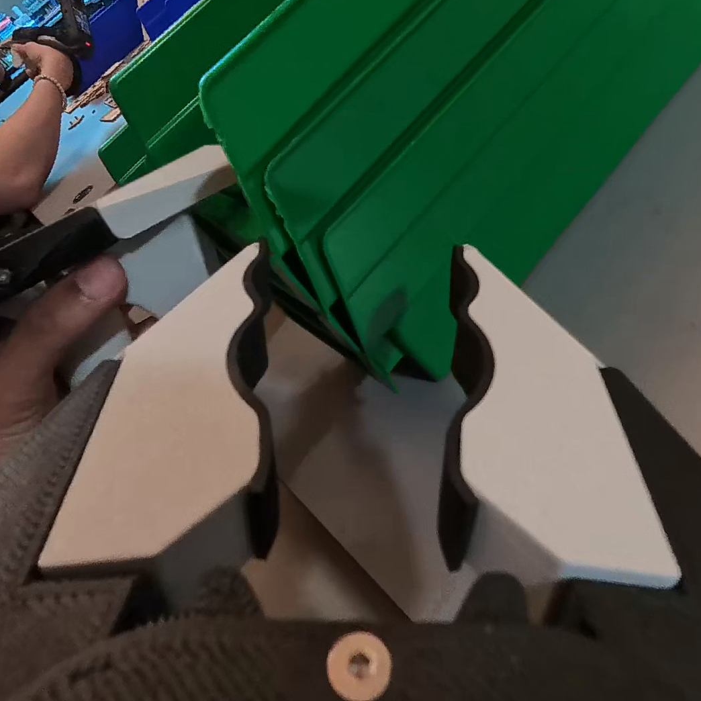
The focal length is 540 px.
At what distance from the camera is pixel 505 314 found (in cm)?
10.3

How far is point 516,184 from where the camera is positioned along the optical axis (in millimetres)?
198

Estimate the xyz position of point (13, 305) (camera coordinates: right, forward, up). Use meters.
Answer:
(-0.128, 0.208, 0.020)

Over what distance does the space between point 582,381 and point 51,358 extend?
0.197 m

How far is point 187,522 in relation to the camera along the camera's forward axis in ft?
0.228

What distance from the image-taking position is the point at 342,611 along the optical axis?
0.682ft

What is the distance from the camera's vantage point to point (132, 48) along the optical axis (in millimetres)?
1329

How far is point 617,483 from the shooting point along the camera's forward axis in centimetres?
7.3

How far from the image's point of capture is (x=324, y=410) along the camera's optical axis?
267mm

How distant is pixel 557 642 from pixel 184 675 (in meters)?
0.035

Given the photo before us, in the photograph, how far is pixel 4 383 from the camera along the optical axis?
211 millimetres

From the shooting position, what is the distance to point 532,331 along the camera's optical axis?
0.323 ft

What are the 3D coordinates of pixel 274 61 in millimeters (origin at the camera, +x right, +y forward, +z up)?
(-18, 123, 71)

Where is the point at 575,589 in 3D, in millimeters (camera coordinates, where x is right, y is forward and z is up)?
(26, 65, -27)
